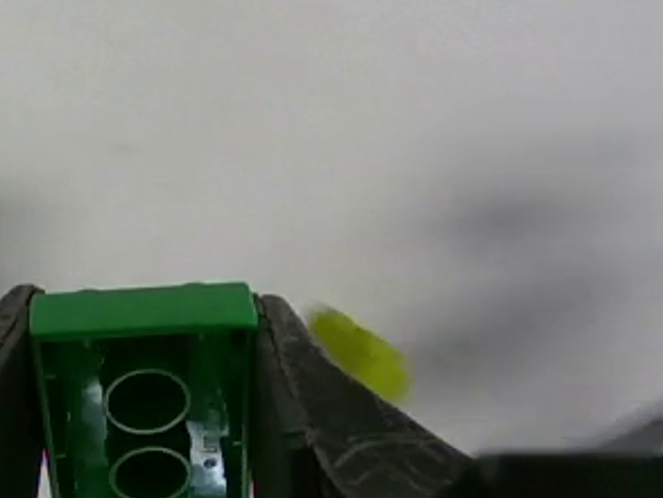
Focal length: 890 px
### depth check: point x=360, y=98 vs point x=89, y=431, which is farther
Of point x=360, y=98 and point x=89, y=431, the one farther from the camera is point x=360, y=98.

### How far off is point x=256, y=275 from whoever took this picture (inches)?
The z-distance from the camera to point x=256, y=275 is 11.4 in.

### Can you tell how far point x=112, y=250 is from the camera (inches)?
The camera depth at point x=112, y=250 is 9.4 in.

